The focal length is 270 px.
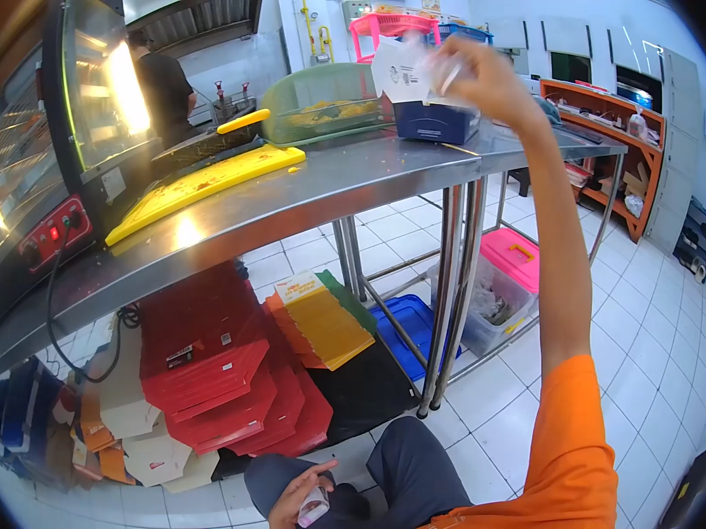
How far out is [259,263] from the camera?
68.09 inches

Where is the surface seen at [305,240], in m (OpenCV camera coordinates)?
(-0.329, -0.166, 1.864)

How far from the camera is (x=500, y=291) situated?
1.046 meters

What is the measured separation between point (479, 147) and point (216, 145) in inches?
20.14

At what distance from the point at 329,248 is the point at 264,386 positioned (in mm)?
1382

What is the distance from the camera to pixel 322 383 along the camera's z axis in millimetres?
842

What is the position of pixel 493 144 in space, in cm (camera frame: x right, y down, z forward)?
(22.8, -19.6, 36.6)

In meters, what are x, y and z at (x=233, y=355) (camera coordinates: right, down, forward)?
(-0.209, 0.159, 0.421)

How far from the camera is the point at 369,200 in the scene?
0.274 meters

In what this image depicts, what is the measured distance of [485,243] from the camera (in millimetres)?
1147

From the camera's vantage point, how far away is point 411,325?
1208 mm

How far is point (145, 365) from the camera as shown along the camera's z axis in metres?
0.399

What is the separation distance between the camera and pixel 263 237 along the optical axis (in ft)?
0.834

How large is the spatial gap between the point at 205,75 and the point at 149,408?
8.635ft

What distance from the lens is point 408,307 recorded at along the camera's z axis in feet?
4.127
